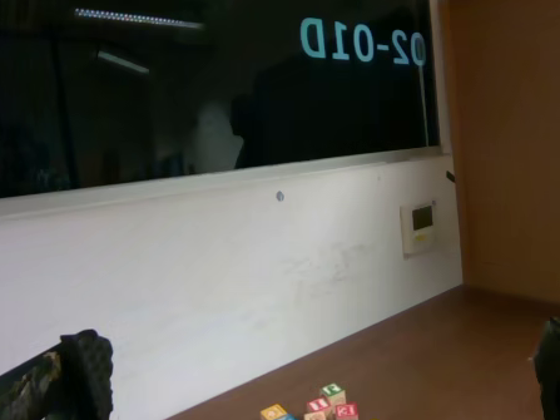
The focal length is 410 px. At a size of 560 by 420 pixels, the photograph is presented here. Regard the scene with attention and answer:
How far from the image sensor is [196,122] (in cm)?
72.0

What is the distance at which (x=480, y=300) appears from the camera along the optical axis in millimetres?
1002

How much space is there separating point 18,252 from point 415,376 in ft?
2.127

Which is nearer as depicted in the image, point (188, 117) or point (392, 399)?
point (392, 399)

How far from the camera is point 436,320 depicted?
0.918 meters

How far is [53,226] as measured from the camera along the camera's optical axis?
1.922 ft

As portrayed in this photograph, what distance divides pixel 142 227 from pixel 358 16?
0.674 m

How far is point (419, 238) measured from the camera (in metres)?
1.006

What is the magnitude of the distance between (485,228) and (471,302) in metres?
0.208

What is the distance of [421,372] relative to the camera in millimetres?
709

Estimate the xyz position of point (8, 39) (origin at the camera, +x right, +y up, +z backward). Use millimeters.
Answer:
(-369, 232, -576)

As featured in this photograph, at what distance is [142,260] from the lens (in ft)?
2.142

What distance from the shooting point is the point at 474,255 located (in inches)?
43.24

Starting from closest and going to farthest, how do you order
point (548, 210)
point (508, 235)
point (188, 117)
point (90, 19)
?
point (90, 19) → point (188, 117) → point (548, 210) → point (508, 235)

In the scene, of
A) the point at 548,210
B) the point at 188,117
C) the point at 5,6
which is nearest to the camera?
the point at 5,6

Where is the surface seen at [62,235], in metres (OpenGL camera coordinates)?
(-0.304, -0.035, -0.593)

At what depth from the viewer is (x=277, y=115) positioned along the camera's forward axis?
81.0cm

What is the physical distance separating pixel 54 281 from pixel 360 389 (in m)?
0.506

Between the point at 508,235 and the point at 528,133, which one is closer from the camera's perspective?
the point at 528,133

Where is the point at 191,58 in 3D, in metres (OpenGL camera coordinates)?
(-0.152, 0.262, -0.713)

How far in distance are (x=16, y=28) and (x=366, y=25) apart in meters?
0.693

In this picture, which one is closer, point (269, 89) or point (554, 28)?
point (269, 89)

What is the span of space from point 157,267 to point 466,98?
2.901 feet
